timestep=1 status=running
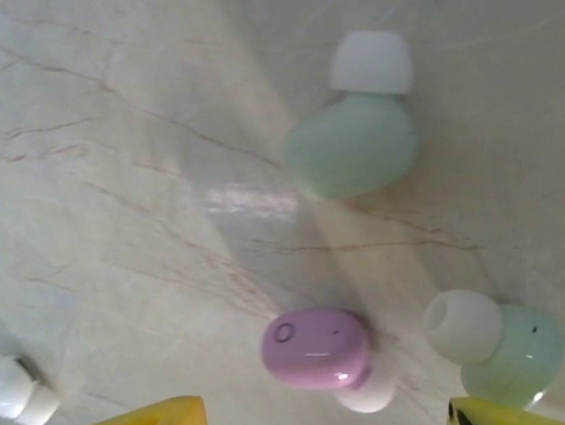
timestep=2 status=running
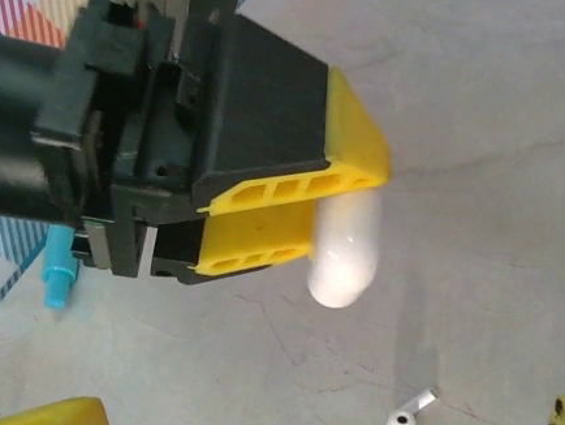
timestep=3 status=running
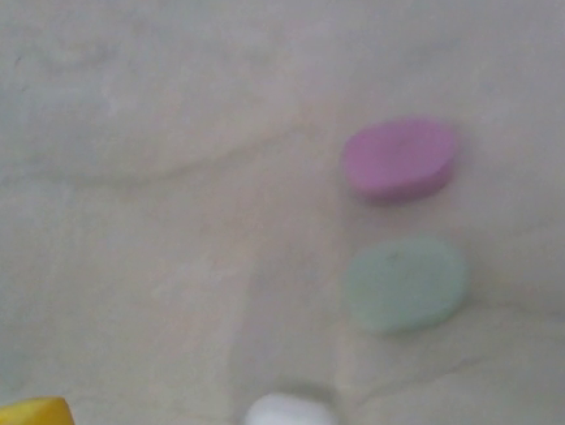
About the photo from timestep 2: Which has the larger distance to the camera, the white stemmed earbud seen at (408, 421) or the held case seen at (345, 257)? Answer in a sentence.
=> From the camera's viewpoint, the farther of the white stemmed earbud seen at (408, 421) and the held case seen at (345, 257) is the white stemmed earbud.
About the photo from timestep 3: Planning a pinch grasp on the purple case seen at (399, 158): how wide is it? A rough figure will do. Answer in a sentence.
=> The span of the purple case seen at (399, 158) from edge to edge is 60 millimeters.
